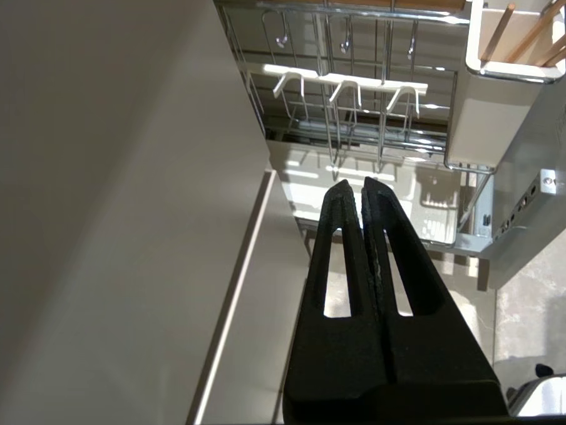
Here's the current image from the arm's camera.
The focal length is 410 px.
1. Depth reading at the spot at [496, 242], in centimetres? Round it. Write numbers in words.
Sixty-four centimetres.
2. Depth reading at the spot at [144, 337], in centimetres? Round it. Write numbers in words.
Twenty-nine centimetres.
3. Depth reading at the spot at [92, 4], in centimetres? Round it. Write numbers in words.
Twenty centimetres.
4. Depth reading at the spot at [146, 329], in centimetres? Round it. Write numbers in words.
Twenty-nine centimetres.
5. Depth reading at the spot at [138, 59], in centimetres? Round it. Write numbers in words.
Twenty-four centimetres.
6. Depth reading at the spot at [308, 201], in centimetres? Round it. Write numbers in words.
Seventy-seven centimetres.
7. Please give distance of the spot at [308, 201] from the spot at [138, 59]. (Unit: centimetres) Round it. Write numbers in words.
Fifty-five centimetres.
